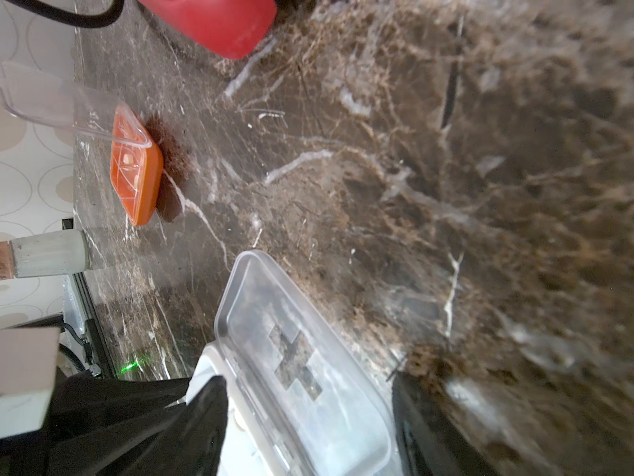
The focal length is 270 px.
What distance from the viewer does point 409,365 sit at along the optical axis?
9.5 centimetres

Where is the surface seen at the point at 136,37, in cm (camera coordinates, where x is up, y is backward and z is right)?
(14.8, -20.4, -14.3)

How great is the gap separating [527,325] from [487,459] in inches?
1.67

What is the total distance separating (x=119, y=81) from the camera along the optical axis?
0.780ft

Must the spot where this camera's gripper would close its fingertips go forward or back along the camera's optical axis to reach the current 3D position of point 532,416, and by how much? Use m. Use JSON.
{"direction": "back", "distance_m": 0.021}

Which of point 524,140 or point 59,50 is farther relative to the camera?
point 59,50

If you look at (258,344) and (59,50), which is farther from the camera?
(59,50)

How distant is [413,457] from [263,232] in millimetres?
102

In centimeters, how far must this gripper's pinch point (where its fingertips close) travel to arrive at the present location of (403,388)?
3.2

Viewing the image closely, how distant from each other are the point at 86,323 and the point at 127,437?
360 mm

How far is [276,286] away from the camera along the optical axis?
134 mm

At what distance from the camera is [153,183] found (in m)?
0.191

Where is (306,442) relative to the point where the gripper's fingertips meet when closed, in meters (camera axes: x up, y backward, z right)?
(-0.045, -0.038, -0.003)

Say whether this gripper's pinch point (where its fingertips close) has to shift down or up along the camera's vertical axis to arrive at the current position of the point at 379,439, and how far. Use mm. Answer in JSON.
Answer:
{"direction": "down", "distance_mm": 24}

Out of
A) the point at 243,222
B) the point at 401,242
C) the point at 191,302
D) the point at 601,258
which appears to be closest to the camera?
the point at 601,258

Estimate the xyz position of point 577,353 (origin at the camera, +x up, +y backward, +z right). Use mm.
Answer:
(-26, -68, 64)

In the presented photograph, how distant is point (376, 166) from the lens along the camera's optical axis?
3.71 inches

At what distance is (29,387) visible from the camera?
0.099 m

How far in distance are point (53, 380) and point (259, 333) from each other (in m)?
0.087

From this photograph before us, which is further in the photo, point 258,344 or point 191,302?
point 191,302

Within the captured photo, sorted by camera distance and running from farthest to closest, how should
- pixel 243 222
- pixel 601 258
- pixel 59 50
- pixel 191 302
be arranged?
pixel 59 50 → pixel 191 302 → pixel 243 222 → pixel 601 258

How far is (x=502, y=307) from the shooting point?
0.076m

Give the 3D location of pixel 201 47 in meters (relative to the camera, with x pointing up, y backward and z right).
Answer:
(0.102, -0.151, -0.067)

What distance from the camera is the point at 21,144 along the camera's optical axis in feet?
1.303

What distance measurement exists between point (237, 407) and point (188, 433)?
86 millimetres

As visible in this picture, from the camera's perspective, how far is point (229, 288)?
0.161 m

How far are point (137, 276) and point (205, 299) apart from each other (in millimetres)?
138
